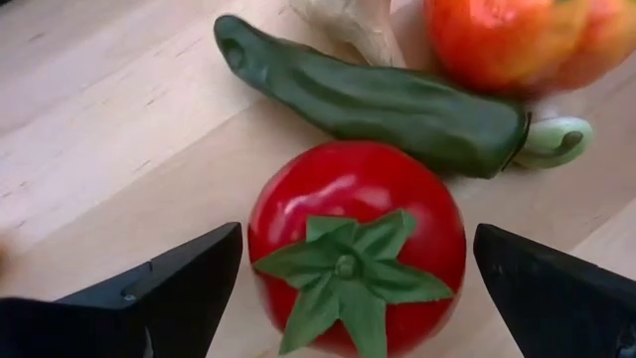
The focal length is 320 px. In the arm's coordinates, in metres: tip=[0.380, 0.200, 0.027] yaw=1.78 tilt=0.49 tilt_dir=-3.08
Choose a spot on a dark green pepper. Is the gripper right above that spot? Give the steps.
Dark green pepper: pixel (373, 99)
Spot straight below the gripper: (350, 238)
Error right in the picture: about 0.008 m
Error up in the picture: about 0.049 m
Picture right, in the arm's axes = (cos(yaw), sin(yaw)) = (cos(1.78), sin(1.78)) = (-0.208, 0.978)
Picture up, in the arm's axes = (-sin(yaw), cos(yaw)) = (-0.978, -0.208)
Move = error right * picture right + error up * picture up = 0.008 * (-0.208, 0.978) + 0.049 * (-0.978, -0.208) = (-0.050, -0.002) m
Target = tip + move = (0.380, 0.200) + (-0.050, -0.002) = (0.330, 0.198) m
Length of the move = sqrt((-0.050)^2 + (-0.002)^2) = 0.050 m
Lined up (within 0.02 m)? 0.050 >= 0.02, so no
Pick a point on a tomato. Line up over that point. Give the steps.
Tomato: pixel (355, 242)
Spot straight below the gripper: (350, 238)
Error right in the picture: about -0.003 m
Error up in the picture: about 0.000 m
Picture right, in the arm's axes = (cos(yaw), sin(yaw)) = (cos(1.78), sin(1.78)) = (-0.208, 0.978)
Picture up, in the arm's axes = (-sin(yaw), cos(yaw)) = (-0.978, -0.208)
Move = error right * picture right + error up * picture up = -0.003 * (-0.208, 0.978) + 0.000 * (-0.978, -0.208) = (0.001, -0.003) m
Target = tip + move = (0.380, 0.200) + (0.001, -0.003) = (0.381, 0.197) m
Length of the move = sqrt(0.001^2 + (-0.003)^2) = 0.003 m
Lined up to begin with (within 0.02 m)? 0.003 < 0.02, so yes
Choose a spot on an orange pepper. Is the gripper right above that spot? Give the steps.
Orange pepper: pixel (512, 40)
Spot straight below the gripper: (350, 238)
Error right in the picture: about 0.051 m
Error up in the picture: about 0.064 m
Picture right, in the arm's axes = (cos(yaw), sin(yaw)) = (cos(1.78), sin(1.78)) = (-0.208, 0.978)
Picture up, in the arm's axes = (-sin(yaw), cos(yaw)) = (-0.978, -0.208)
Move = error right * picture right + error up * picture up = 0.051 * (-0.208, 0.978) + 0.064 * (-0.978, -0.208) = (-0.073, 0.037) m
Target = tip + move = (0.380, 0.200) + (-0.073, 0.037) = (0.307, 0.237) m
Length of the move = sqrt((-0.073)^2 + 0.037^2) = 0.082 m
Lined up (within 0.02 m)? 0.082 >= 0.02, so no
